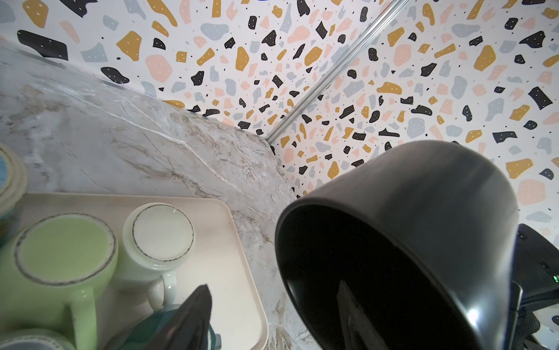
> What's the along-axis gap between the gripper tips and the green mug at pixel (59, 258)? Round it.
4 cm
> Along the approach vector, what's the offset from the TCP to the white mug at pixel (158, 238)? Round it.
11 cm
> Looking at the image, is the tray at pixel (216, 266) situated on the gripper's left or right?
left
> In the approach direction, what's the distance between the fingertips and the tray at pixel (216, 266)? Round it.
19 cm
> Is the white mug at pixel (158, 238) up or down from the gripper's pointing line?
down
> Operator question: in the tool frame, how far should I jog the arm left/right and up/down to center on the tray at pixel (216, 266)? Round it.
11 cm to the left; 19 cm down
